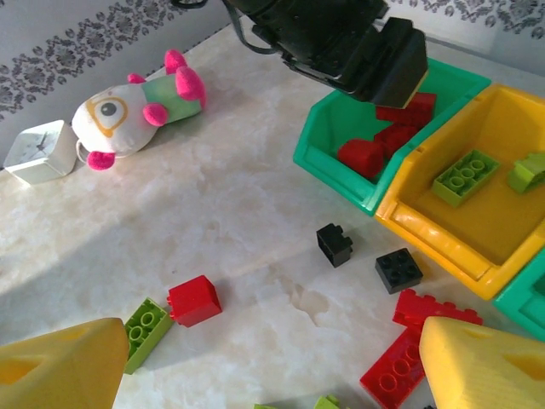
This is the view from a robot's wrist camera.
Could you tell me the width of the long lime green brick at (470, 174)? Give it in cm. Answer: The long lime green brick at (470, 174) is roughly 3.7 centimeters across.
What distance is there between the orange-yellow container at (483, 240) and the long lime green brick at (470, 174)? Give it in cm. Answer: The straight-line distance between the orange-yellow container at (483, 240) and the long lime green brick at (470, 174) is 7.2 centimeters.
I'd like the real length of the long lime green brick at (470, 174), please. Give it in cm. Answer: Tip to tip, the long lime green brick at (470, 174) measures about 6.8 centimeters.
